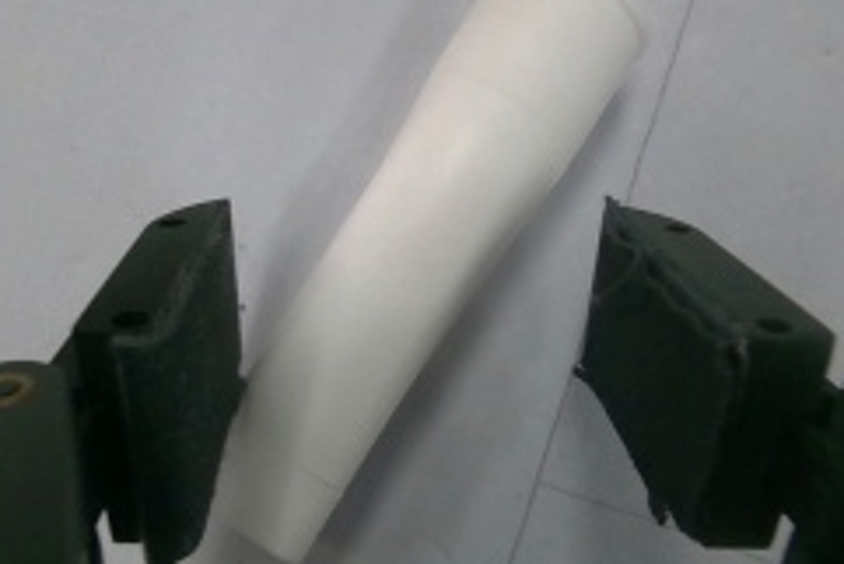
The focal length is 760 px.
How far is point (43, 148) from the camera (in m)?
0.124
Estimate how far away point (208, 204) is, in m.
0.102
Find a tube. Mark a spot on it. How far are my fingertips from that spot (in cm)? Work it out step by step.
Where the fingertips would meet: at (397, 303), depth ≈ 10.8 cm
Tube: at (537, 61), depth ≈ 9.9 cm
Ahead = object depth - fingertip depth = 9.9 - 10.8 = -0.9 cm
Right of the fingertips ≈ 1.8 cm
Down from the fingertips ≈ -3.1 cm
Total distance = √(ahead² + right² + down²) = √((-0.9)² + 1.8² + (-3.1)²) = 3.7 cm
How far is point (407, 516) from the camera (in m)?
0.118
